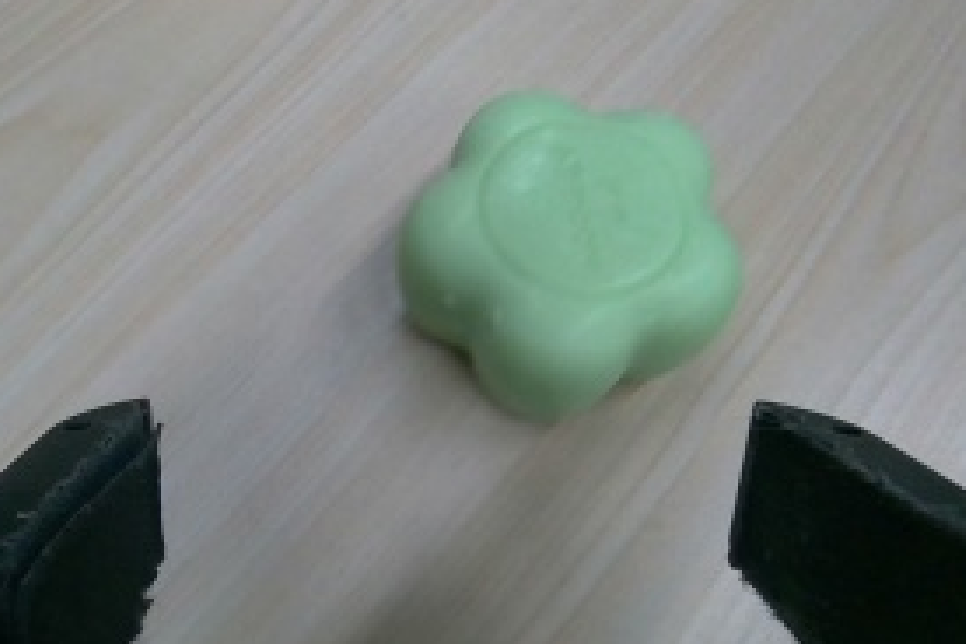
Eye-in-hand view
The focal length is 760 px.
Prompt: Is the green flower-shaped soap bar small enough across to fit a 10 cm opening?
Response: yes

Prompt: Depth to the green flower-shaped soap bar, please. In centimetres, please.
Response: The camera is 13.6 cm from the green flower-shaped soap bar.

